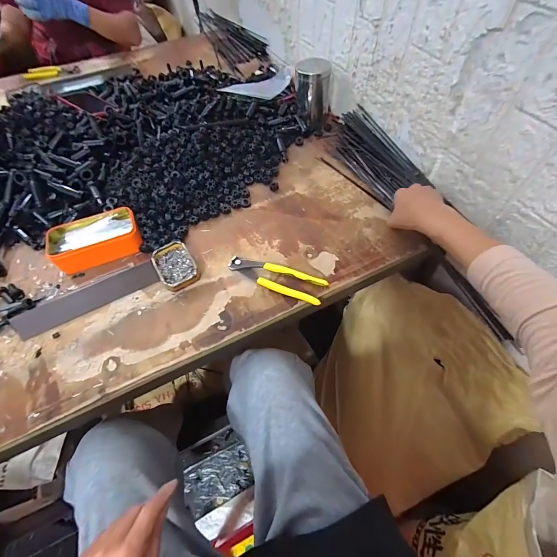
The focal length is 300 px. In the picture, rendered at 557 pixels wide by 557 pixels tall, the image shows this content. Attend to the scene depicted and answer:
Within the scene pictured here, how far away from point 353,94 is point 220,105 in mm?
306

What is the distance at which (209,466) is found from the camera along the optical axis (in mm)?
984

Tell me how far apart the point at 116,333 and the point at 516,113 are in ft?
2.128

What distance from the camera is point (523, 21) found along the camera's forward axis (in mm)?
358

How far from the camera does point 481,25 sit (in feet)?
1.308

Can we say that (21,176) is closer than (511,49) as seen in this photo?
No

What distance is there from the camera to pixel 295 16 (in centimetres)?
73.9

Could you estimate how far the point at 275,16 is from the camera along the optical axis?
81.9 cm

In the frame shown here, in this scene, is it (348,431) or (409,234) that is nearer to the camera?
(409,234)

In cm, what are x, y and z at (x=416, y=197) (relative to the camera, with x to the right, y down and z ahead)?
(21.3, -12.5, 46.3)

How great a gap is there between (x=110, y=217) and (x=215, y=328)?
294 millimetres

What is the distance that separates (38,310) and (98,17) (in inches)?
38.59

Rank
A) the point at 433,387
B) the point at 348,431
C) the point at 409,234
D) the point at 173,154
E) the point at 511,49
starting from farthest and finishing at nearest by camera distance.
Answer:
the point at 348,431, the point at 433,387, the point at 173,154, the point at 409,234, the point at 511,49

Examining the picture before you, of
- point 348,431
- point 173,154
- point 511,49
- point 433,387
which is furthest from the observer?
point 348,431

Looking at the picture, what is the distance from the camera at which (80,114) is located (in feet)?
2.165

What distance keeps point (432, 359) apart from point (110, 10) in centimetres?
138.3

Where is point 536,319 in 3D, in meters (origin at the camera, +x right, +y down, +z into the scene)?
(0.259, 0.041, 0.303)

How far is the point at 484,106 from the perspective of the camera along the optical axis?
43.5cm

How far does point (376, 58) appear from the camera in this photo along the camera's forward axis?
0.572m

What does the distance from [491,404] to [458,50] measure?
23.69 inches

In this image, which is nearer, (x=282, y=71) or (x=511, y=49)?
(x=511, y=49)

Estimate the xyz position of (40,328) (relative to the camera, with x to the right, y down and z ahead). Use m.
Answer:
(-0.368, 0.078, 0.467)

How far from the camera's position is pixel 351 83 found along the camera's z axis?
2.153 ft
